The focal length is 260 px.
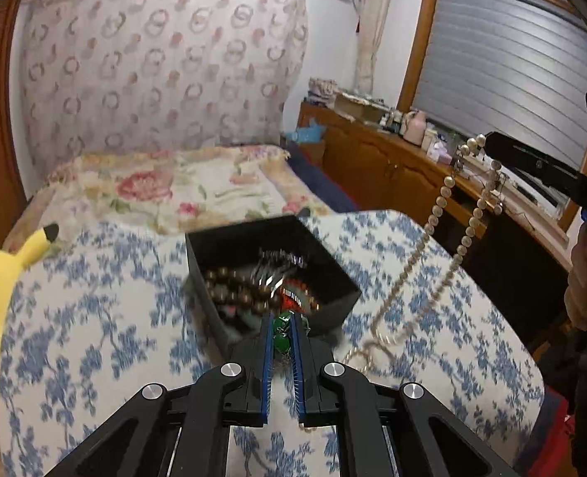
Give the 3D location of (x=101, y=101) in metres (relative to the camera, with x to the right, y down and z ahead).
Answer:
(-1.353, -1.025, 1.247)

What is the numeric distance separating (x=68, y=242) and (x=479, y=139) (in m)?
0.90

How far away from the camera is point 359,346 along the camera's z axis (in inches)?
9.37

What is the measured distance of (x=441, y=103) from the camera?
4.780ft

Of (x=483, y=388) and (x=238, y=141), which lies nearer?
(x=483, y=388)

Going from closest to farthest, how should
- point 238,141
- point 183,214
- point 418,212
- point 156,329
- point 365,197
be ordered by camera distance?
1. point 156,329
2. point 183,214
3. point 418,212
4. point 365,197
5. point 238,141

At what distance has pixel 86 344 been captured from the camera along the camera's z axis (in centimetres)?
16.6

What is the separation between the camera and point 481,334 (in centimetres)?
27.7

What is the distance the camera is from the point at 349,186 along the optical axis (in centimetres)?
180.0

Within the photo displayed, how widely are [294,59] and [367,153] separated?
3.481 ft

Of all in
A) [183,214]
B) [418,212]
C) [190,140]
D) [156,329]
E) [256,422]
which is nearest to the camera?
[256,422]

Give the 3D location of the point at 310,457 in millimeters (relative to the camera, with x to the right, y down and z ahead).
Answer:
(15, 169, 144)

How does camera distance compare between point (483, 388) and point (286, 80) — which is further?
point (286, 80)

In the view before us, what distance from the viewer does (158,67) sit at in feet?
4.42

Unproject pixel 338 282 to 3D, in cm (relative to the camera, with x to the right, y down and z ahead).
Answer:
(4.4, 4.3, 24.6)

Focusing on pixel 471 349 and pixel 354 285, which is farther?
pixel 471 349

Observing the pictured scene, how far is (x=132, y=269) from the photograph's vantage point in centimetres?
25.1

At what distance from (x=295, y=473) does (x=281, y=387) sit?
78 mm

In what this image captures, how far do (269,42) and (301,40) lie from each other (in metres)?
0.29

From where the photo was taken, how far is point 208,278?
0.25 meters

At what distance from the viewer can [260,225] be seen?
0.914ft

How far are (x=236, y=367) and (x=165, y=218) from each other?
0.80 metres

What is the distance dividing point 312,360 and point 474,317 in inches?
13.98
